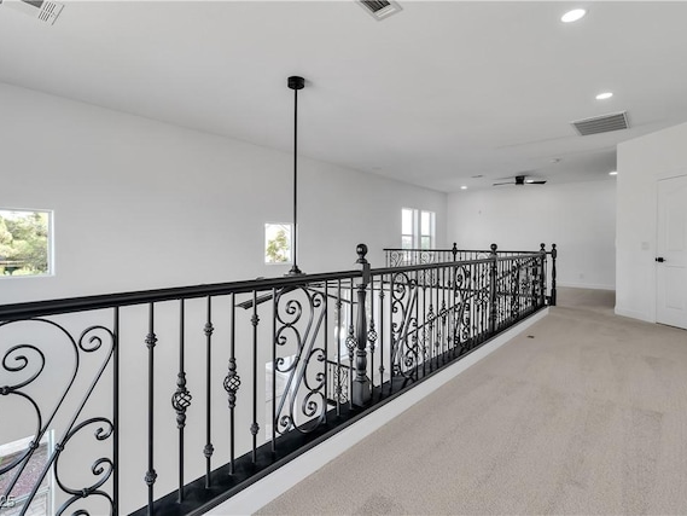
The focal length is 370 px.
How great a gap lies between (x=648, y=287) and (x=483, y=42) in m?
4.55

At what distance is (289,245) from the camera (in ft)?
21.3

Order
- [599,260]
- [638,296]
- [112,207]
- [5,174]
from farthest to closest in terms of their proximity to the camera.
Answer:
[599,260], [638,296], [112,207], [5,174]

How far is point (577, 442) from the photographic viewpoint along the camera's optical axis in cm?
214

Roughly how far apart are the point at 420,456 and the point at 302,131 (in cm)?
435

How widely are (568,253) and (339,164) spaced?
6257mm

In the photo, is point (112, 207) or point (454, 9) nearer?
point (454, 9)

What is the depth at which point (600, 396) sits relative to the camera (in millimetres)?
2743

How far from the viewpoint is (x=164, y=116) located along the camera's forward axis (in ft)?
14.7

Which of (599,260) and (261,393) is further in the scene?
(599,260)

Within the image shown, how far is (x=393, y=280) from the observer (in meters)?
2.49

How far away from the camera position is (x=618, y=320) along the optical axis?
5350 millimetres

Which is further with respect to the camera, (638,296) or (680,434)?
(638,296)

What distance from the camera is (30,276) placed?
12.1ft

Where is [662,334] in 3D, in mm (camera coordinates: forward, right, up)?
(4598, 3872, -924)

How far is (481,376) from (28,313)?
10.0 ft

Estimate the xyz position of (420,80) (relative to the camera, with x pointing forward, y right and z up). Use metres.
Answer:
(3.56, 0.74, 1.71)

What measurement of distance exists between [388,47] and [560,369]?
311cm

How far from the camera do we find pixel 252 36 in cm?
279

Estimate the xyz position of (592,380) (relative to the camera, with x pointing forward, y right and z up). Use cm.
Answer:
(307, 203, -100)

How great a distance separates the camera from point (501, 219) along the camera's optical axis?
10294 millimetres

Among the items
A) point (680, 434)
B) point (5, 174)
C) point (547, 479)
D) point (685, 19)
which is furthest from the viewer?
point (5, 174)

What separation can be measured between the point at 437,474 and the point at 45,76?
455 centimetres
